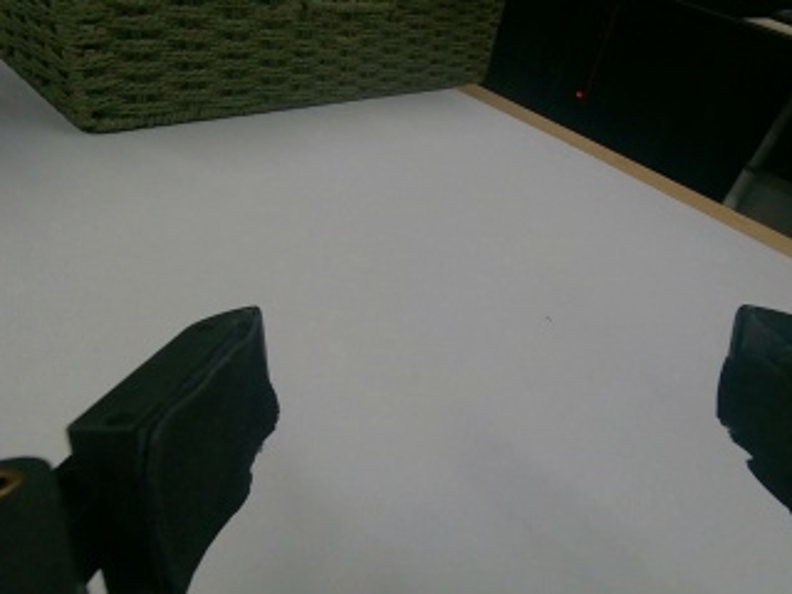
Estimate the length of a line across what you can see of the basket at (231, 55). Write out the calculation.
True span ~ 37.8 cm
Edges: (11, 66), (486, 66)
Apparent span = 486 - 11 = 475 px
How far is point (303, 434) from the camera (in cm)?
18.3
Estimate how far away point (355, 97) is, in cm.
43.5
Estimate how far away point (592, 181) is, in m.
0.42
